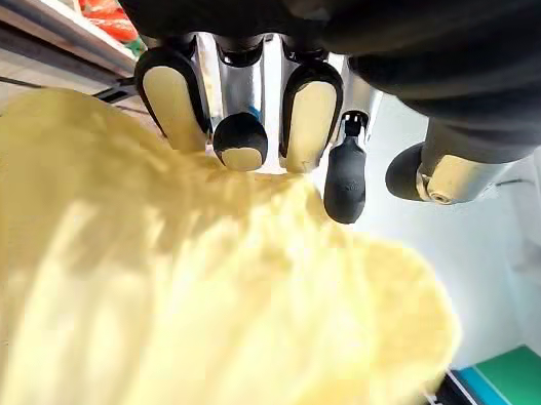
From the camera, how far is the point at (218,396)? 4.2 inches.
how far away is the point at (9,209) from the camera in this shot 4.5 inches.
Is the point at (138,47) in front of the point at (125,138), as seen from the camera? No.
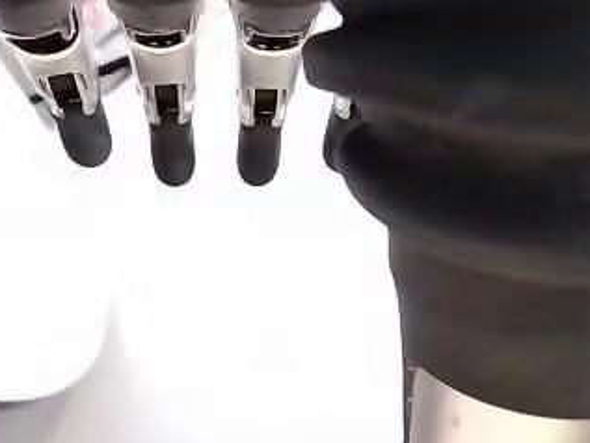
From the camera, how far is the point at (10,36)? 4.6 inches.
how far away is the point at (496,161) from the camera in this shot 2.3 inches.
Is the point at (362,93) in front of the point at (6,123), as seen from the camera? Yes.
